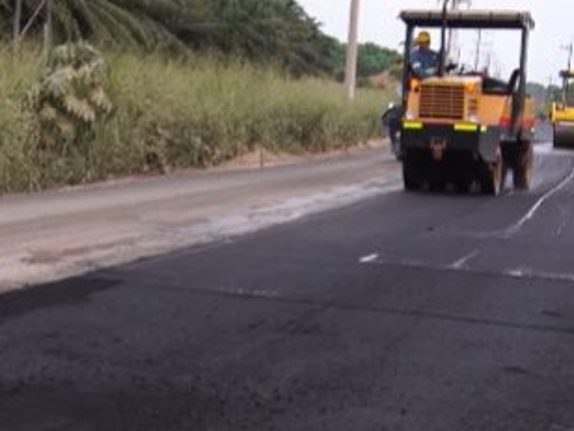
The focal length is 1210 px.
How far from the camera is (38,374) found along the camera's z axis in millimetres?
6359

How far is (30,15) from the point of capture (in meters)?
38.5

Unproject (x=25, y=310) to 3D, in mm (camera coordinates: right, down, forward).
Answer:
(-1763, 644, 8037)

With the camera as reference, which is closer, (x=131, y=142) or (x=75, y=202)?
(x=75, y=202)

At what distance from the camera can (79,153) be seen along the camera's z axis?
19.4m

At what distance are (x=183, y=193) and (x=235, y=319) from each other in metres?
10.2

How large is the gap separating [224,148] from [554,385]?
20004 millimetres

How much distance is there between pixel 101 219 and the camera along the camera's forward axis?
14123 mm

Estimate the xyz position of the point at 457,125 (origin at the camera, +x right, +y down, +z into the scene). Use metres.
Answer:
(2.63, -1.40, 19.04)

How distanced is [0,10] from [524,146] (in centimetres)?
2173

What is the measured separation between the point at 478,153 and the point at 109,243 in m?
8.73

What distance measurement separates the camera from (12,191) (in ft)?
56.5

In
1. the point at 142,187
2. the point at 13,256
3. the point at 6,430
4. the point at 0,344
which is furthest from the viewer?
the point at 142,187

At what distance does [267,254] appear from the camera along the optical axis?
454 inches

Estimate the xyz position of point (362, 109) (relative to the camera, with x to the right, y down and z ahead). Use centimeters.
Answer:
(267, -379, 4333)

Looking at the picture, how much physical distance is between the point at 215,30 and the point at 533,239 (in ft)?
142

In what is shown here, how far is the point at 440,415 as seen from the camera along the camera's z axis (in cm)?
614

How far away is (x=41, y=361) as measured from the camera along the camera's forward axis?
6.66 m

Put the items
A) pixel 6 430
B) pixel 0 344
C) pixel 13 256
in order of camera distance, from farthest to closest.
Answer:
pixel 13 256 → pixel 0 344 → pixel 6 430

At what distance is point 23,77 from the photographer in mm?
19106

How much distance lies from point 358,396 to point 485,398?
0.69 metres

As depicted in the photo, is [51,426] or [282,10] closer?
[51,426]

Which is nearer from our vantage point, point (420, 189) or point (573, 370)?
point (573, 370)
